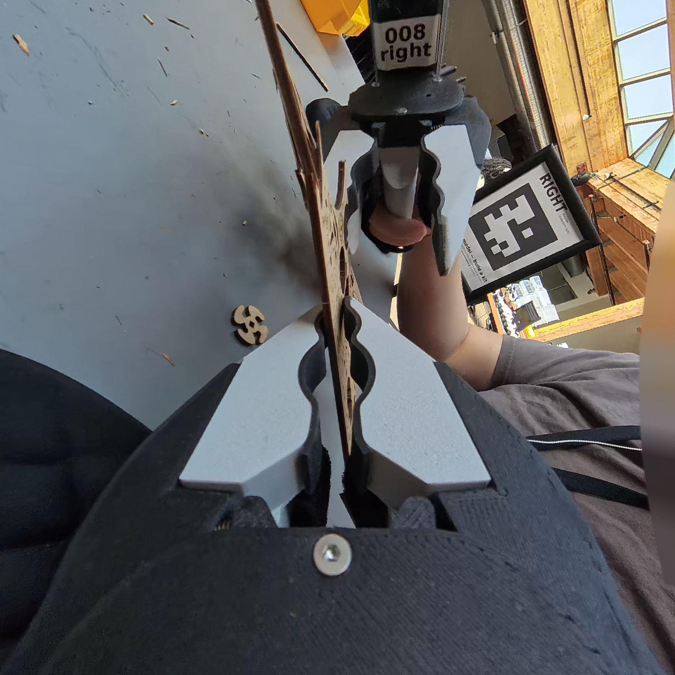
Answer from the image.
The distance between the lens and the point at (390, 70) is 8.4 in.
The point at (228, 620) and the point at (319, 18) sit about 25.6 in from each other.
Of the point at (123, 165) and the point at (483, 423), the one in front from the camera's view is the point at (483, 423).
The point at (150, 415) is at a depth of 4.5 in.
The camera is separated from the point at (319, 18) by 18.0 in.
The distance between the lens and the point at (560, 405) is 13.2 in.
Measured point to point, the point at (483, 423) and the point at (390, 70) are 9.6 in apart.
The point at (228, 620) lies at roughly 1.8 in from the camera.
